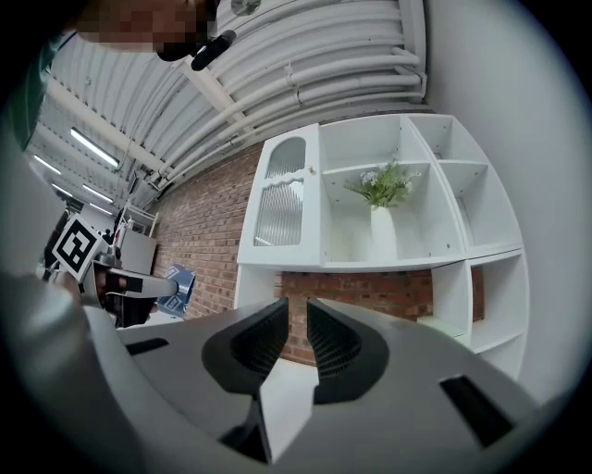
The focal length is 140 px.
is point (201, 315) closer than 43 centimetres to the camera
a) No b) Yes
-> a) No
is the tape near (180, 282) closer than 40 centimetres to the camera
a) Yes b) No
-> a) Yes
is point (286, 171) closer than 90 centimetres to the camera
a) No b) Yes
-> b) Yes
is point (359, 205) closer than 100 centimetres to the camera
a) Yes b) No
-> a) Yes
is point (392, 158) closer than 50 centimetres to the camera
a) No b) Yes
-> a) No
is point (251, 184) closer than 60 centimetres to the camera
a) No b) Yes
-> a) No
